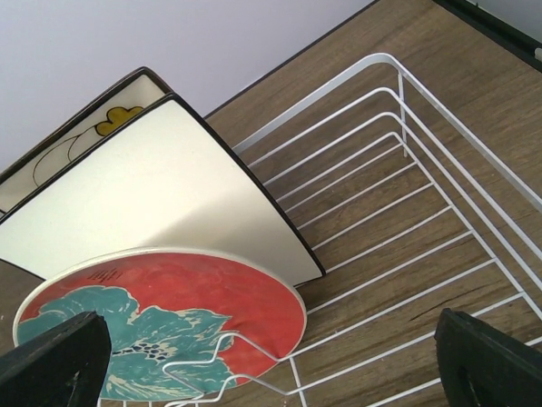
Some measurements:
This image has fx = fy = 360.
range to the surface at (x=327, y=174) (centimetres): 43.6
z offset the surface at (x=505, y=112) from the surface at (x=181, y=326) (centimetres): 7.5
the surface at (x=427, y=155) depth (centimetres): 38.2
